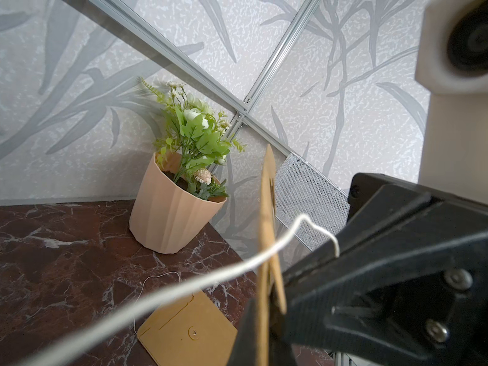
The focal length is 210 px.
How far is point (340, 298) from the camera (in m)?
0.067
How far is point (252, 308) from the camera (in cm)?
8.4
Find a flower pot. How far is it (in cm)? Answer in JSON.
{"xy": [168, 217], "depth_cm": 46.7}
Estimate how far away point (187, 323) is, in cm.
42.9
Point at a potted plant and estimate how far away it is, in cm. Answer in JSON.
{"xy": [181, 196], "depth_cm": 44.7}
